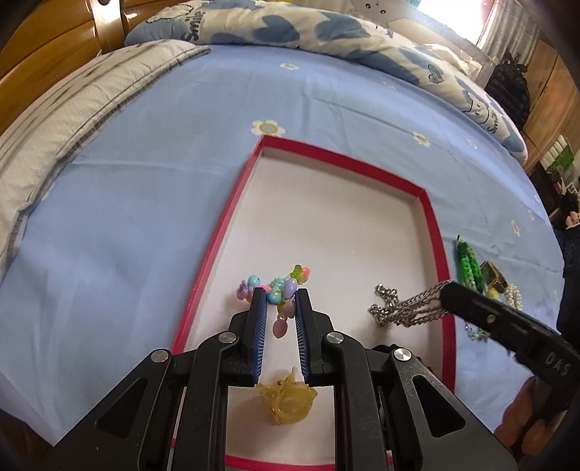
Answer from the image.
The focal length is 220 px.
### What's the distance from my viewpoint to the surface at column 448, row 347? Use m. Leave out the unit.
0.136

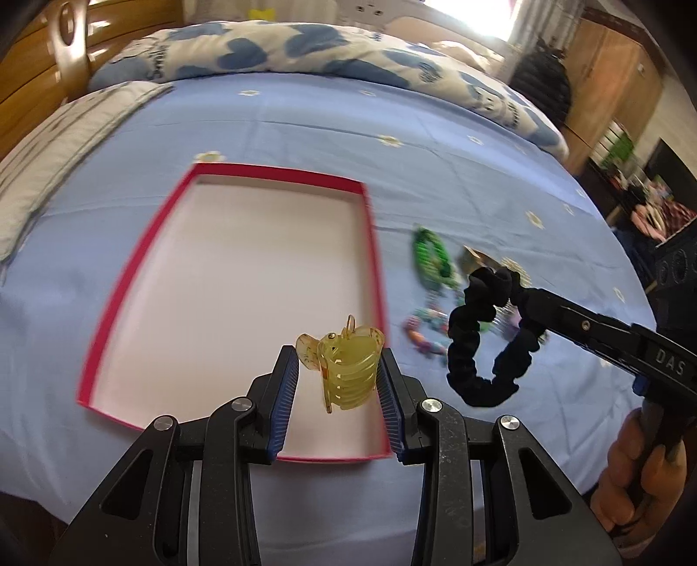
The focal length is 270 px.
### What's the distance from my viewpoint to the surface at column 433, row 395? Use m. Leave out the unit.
0.193

